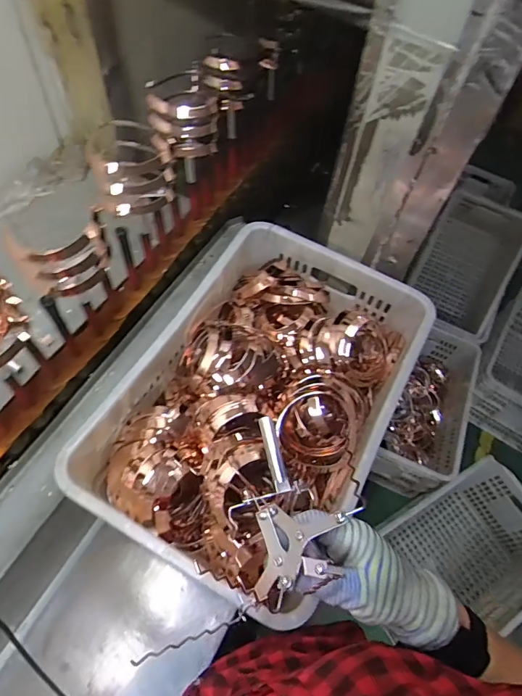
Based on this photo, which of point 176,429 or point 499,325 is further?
point 499,325

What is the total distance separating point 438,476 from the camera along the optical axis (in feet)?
4.282

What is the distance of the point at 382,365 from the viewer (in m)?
0.713

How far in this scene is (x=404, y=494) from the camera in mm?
1469

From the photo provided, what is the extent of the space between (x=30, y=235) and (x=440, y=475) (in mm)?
1255

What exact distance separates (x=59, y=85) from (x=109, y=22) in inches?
6.29

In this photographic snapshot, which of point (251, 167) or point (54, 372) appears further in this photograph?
point (251, 167)

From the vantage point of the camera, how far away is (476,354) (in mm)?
1462

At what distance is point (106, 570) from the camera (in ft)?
2.409

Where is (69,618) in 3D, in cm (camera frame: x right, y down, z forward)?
(-30.9, 43.5, 70.1)

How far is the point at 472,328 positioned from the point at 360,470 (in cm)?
138.6

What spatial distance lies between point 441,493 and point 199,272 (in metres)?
1.168

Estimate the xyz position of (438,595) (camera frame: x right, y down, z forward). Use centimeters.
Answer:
(14.9, 20.8, 36.6)

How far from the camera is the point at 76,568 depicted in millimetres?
729

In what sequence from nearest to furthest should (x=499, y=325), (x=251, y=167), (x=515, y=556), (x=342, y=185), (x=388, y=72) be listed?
1. (x=388, y=72)
2. (x=342, y=185)
3. (x=251, y=167)
4. (x=515, y=556)
5. (x=499, y=325)

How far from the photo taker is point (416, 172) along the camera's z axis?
633 mm

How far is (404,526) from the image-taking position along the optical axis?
4.772ft

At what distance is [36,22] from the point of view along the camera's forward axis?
0.756 meters

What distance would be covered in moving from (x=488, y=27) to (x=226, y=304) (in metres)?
0.508

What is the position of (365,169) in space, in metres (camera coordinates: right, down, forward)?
(0.164, -0.280, 0.683)

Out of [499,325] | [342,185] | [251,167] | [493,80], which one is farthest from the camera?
[499,325]

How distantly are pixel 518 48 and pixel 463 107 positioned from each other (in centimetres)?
7.8
